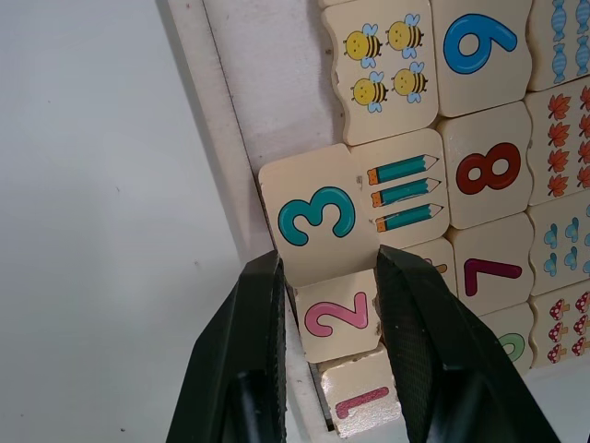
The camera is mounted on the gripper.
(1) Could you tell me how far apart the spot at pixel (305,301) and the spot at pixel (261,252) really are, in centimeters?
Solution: About 2.2 centimeters.
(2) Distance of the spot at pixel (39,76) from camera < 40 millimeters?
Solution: No.
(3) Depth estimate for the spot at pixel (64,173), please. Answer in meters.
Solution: About 0.101 meters.
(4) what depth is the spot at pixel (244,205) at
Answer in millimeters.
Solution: About 109 millimeters.
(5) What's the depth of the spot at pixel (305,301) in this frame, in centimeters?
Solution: About 11.8 centimeters.
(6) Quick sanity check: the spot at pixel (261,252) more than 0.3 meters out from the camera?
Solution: No.
